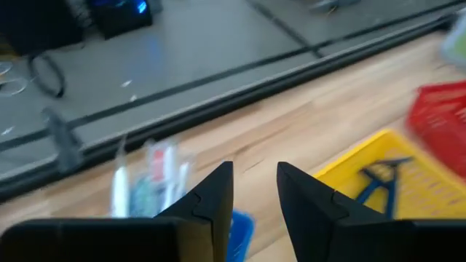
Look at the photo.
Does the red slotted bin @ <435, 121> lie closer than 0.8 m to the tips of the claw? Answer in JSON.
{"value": true}
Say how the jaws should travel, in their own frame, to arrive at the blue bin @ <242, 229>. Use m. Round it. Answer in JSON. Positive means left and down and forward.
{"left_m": 0.00, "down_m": 0.09, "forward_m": 0.06}
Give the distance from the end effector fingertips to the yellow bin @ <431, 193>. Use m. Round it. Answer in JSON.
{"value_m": 0.25}
